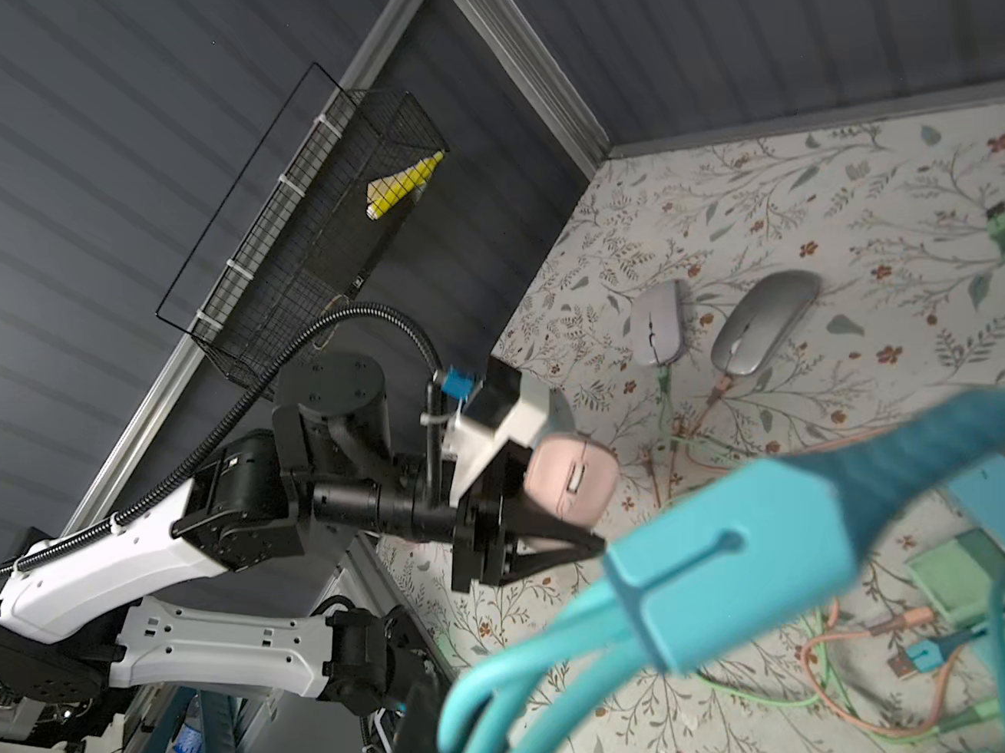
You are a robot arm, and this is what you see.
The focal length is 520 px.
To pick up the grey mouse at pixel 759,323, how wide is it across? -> Probably around 5.5 centimetres.
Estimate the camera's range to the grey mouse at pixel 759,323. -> Around 49.4 centimetres.
